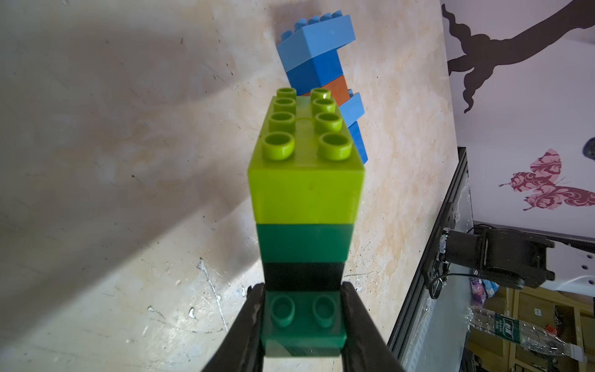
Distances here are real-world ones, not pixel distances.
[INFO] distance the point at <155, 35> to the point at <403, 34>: 13.6 inches.
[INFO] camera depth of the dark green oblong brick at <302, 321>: 3.0 inches.
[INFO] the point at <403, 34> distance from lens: 12.7 inches.
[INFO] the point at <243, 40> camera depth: 5.8 inches.
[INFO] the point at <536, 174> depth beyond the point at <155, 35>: 17.2 inches.
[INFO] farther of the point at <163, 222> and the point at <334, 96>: The point at <334, 96>.
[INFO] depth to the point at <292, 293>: 3.3 inches.
